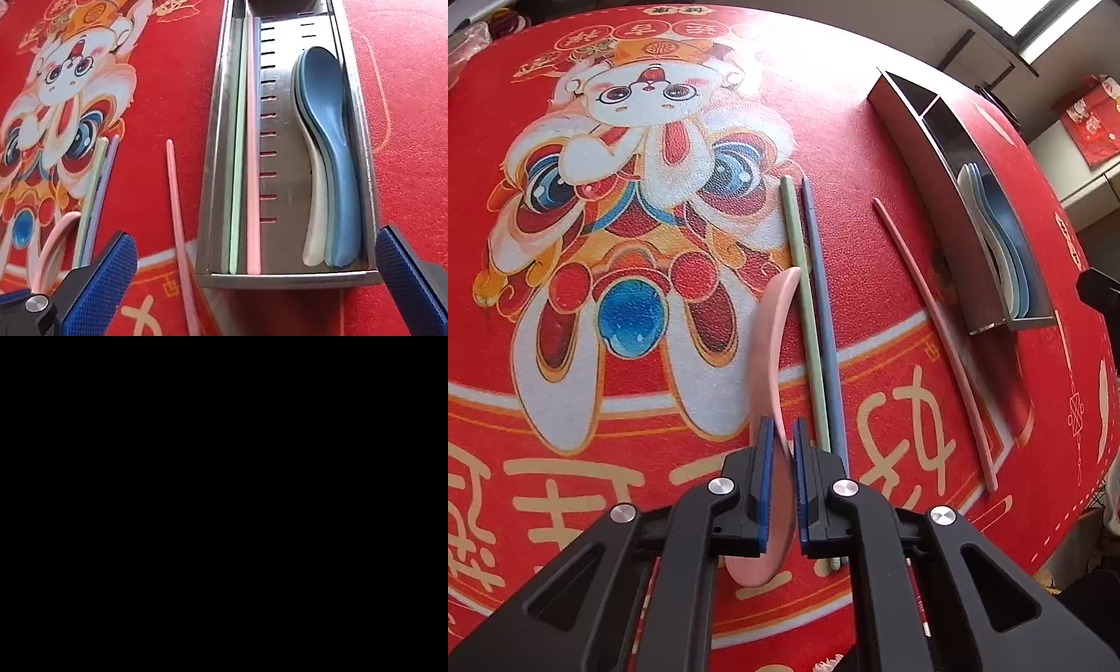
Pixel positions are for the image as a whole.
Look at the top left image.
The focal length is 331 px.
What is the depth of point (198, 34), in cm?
31.1
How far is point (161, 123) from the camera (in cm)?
26.8
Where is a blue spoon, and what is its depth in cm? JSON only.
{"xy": [330, 136], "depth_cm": 19.7}
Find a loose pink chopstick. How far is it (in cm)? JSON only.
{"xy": [183, 269], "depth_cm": 20.3}
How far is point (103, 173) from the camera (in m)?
0.259
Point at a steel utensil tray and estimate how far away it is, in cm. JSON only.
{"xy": [226, 94], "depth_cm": 22.5}
